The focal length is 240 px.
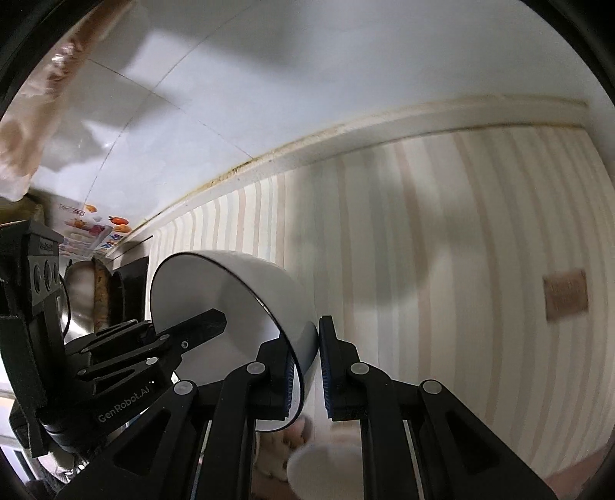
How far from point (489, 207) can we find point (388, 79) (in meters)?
0.177

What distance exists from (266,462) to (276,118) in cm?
48.3

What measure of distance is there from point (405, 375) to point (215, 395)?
213mm

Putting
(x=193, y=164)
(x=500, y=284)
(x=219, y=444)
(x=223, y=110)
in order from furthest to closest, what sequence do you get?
1. (x=193, y=164)
2. (x=223, y=110)
3. (x=500, y=284)
4. (x=219, y=444)

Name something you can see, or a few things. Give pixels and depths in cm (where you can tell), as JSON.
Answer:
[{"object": "bowl", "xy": [238, 303], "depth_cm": 15.1}, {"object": "metal pot", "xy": [78, 292]}]

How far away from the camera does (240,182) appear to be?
36.5cm

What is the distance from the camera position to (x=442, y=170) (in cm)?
23.2

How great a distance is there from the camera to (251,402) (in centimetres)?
6.2

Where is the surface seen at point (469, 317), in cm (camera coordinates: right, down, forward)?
(16.4, 5.7, 19.3)

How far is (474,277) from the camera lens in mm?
198

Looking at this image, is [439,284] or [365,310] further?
[365,310]

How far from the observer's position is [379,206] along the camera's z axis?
26.3cm

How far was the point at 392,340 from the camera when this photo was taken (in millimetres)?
227

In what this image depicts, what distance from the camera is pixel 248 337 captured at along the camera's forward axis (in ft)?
0.504

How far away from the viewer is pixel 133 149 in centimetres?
25.3

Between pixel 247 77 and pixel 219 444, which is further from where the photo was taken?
pixel 247 77

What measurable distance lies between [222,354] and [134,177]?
36.8 centimetres

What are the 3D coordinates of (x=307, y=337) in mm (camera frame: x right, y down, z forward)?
(0, 33, 99)
